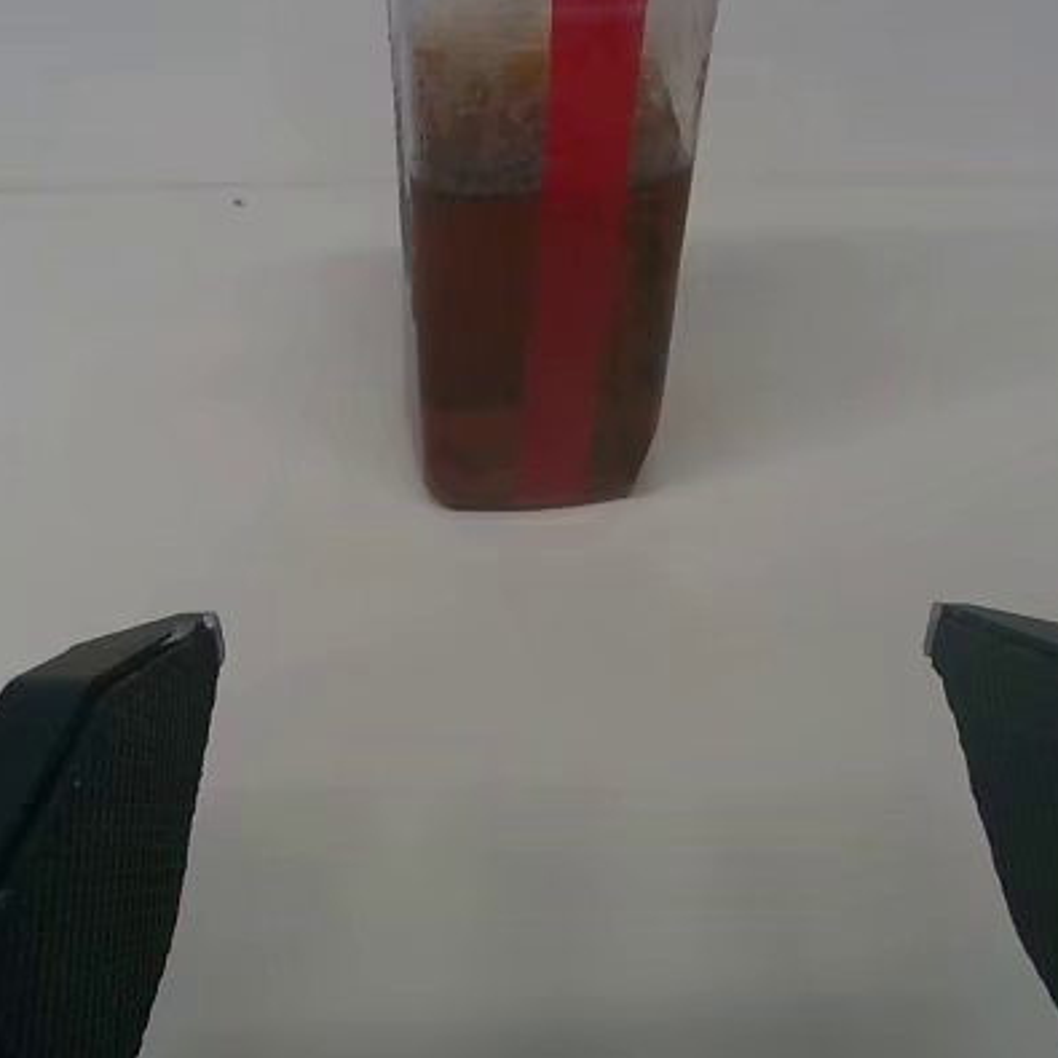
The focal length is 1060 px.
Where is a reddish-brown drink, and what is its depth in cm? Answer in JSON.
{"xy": [475, 333], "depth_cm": 16.3}
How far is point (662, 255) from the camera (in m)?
0.161
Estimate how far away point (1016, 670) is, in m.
0.088
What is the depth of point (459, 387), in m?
0.168
